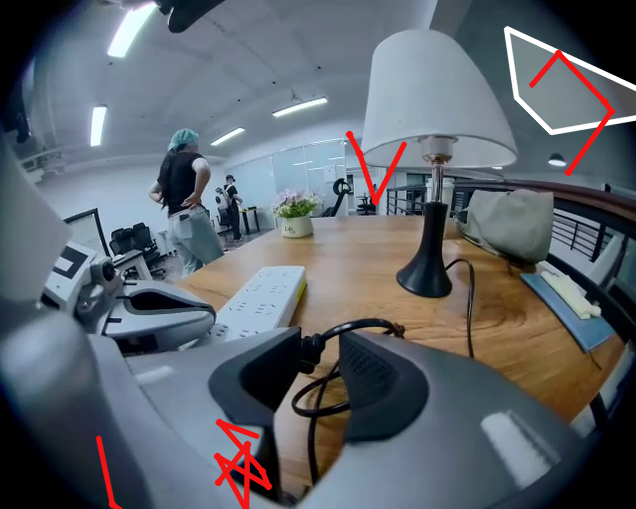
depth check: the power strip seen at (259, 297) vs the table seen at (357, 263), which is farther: The table
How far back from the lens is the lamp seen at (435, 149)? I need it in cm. 14.1 cm
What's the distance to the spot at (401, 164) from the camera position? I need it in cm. 20.5 cm
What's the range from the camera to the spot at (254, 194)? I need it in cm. 441.8 cm
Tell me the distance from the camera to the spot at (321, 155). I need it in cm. 363.1 cm
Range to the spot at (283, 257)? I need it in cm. 39.5 cm
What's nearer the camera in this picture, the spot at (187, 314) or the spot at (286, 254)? The spot at (187, 314)
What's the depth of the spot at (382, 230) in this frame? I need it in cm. 54.9 cm
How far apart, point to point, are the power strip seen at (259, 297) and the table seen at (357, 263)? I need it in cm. 21.1 cm
